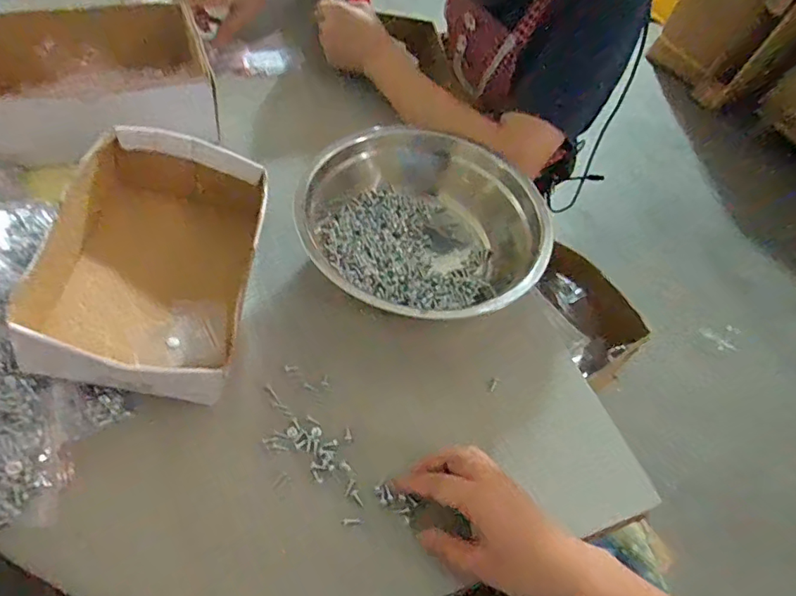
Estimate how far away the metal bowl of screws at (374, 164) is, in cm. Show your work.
Opposite edges: (293, 218), (551, 218)
Real size ≈ 26.2 cm
Size in pixels = 551 − 293 = 258 px
Focal length ≈ 510 px
Distance from the camera = focal length × real size ÷ size in pixels = 510 × 26.2 ÷ 258 = 51.8 cm
